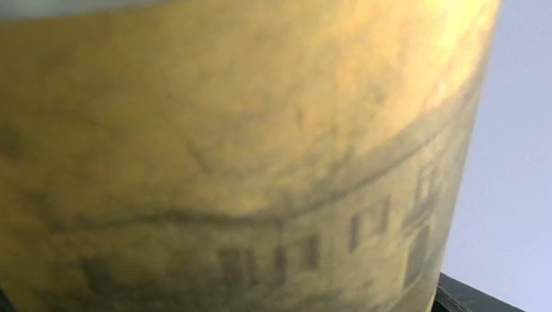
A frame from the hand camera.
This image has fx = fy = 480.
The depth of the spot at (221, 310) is 6 cm.
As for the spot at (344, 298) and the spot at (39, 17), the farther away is the spot at (344, 298).
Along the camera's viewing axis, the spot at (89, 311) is 6 cm out.
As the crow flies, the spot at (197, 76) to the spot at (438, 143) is 3 cm.
